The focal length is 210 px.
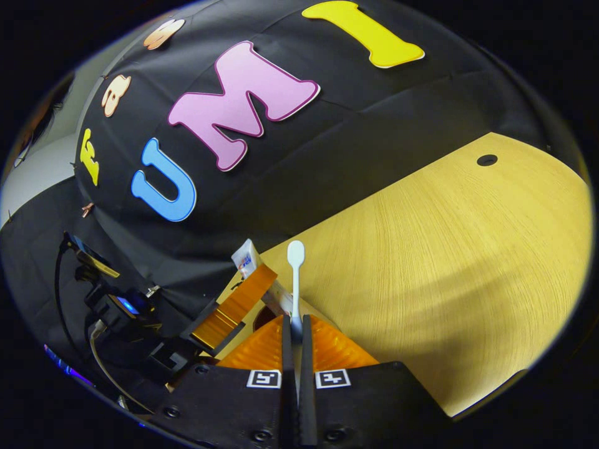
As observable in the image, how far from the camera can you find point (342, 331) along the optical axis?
23.8 cm

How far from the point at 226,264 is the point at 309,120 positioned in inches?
30.33

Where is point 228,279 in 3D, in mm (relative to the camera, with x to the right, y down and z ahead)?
(-360, 311, 940)

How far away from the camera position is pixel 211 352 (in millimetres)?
130

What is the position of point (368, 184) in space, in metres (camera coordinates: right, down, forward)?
(0.184, -0.122, 0.506)

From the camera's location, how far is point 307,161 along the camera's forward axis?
48.8 centimetres

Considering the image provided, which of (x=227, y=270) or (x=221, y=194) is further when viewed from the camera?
(x=227, y=270)

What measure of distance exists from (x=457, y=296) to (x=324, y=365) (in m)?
0.186

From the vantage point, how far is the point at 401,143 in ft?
1.325

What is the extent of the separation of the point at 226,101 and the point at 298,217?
0.441m

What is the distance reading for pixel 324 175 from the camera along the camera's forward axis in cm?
51.1

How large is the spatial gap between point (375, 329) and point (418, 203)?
0.930 feet

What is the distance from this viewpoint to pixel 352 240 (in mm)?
427

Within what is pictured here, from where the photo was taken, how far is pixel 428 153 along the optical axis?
401mm

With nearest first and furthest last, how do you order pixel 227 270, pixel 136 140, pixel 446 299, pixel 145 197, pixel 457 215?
pixel 446 299 < pixel 457 215 < pixel 136 140 < pixel 145 197 < pixel 227 270

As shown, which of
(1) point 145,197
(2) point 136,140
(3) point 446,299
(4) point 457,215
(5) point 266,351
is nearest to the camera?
(5) point 266,351

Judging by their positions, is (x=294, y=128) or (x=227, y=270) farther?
(x=227, y=270)

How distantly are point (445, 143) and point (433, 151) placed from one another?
0.043 meters

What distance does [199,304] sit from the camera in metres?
0.942

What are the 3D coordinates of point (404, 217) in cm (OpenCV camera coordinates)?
(20.3, -1.6, 35.5)

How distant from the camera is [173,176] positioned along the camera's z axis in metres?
0.573

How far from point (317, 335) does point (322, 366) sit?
3.4 cm

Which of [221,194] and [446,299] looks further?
[221,194]
